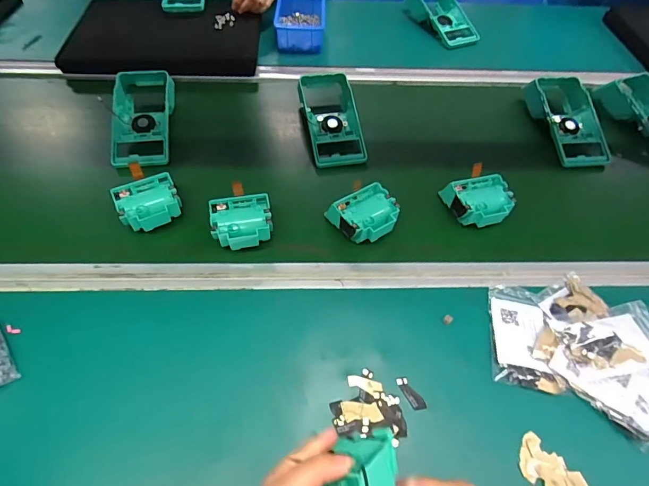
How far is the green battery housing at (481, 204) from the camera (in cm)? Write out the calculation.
Edge pixels: (440, 199), (515, 199)
Physical span ~ 10.2 cm
Span in pixels = 515 - 440 = 75 px
Focal length ~ 400 px
Distance from the camera = focal length * physical span / span in pixels = 400 * 10.2 / 75 = 54.4 cm
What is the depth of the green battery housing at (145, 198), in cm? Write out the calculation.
Edge pixels: (117, 214), (178, 194)
Physical span ~ 8.3 cm
Span in pixels = sqrt((178 - 117)**2 + (214 - 194)**2) = 64 px
Distance from the camera = focal length * physical span / span in pixels = 400 * 8.3 / 64 = 51.9 cm
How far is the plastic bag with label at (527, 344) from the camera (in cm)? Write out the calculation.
Edge pixels: (524, 288), (530, 389)
Physical span ~ 11.2 cm
Span in pixels = sqrt((530 - 524)**2 + (389 - 288)**2) = 101 px
Distance from the camera = focal length * physical span / span in pixels = 400 * 11.2 / 101 = 44.4 cm
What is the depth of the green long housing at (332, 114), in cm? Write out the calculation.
Edge pixels: (320, 74), (342, 166)
Physical span ~ 15.0 cm
Span in pixels = sqrt((342 - 320)**2 + (166 - 74)**2) = 95 px
Distance from the camera = focal length * physical span / span in pixels = 400 * 15.0 / 95 = 63.2 cm
